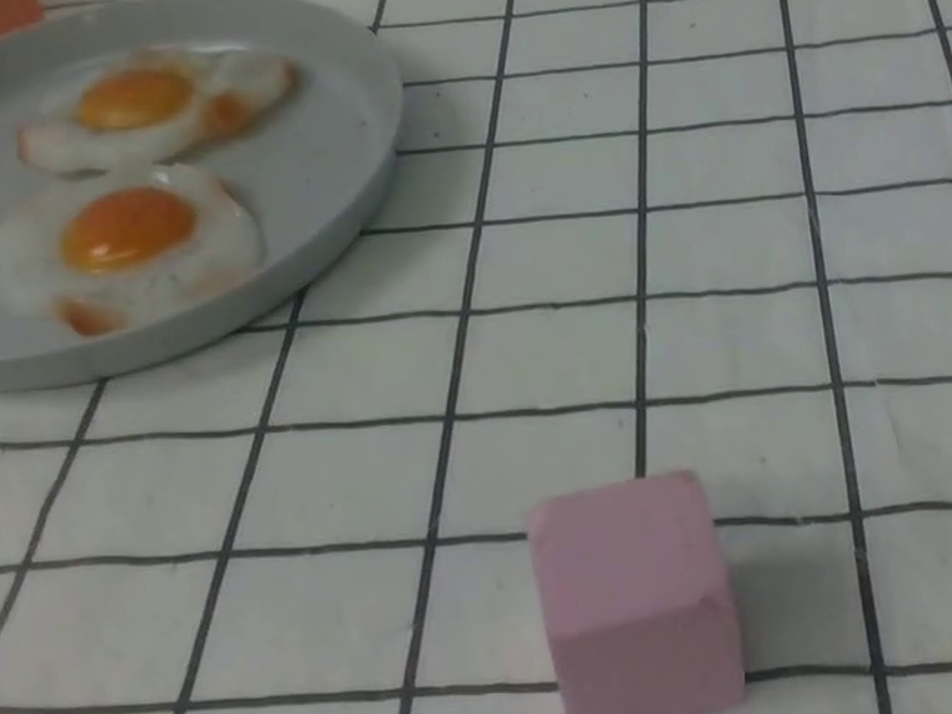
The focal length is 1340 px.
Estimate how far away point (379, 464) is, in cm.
32.3
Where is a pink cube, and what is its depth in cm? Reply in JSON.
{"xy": [637, 605], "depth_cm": 24.1}
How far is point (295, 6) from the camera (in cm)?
45.4
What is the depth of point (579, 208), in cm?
38.6
